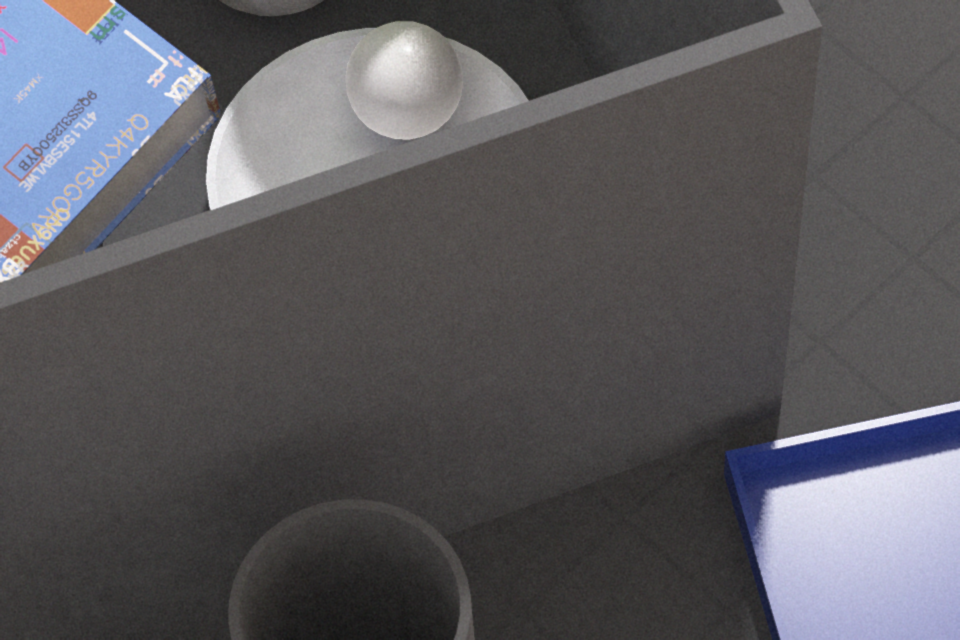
Operator: What is the direct line distance between the ball at (404, 80) and the surface at (845, 235), in centimeters?
Robot: 15.8
Operator: Need depth of the ball at (404, 80) from the camera. Give it in centimeters.
Robot: 102.5
Operator: Now find how far the surface at (946, 250) is from the surface at (241, 627). Give it in centimeters.
Robot: 30.3
Operator: Give me the range from the camera to the surface at (946, 250). Give it in centimeters.
Robot: 104.0
